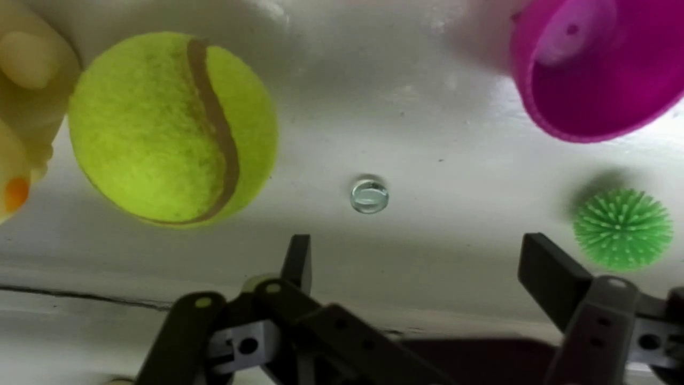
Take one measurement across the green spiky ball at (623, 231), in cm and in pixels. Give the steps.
Physical span ≈ 3.8 cm
Edge pixels: (615, 190), (631, 269)
Apparent span = √((631 - 615)² + (269 - 190)²) = 81 px
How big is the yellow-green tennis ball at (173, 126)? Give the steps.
Physical span ≈ 5.6 cm
Edge pixels: (137, 216), (207, 44)
Apparent span = √((207 - 137)² + (216 - 44)²) = 186 px
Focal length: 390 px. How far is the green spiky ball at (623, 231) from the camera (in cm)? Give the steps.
Depth = focal length · physical span / apparent span = 390 · 3.8 / 81 = 18.3 cm
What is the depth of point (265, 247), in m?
0.217
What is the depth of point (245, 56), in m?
0.151
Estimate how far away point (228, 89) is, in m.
0.116
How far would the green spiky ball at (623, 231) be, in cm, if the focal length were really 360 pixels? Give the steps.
Depth = focal length · physical span / apparent span = 360 · 3.8 / 81 = 16.9 cm
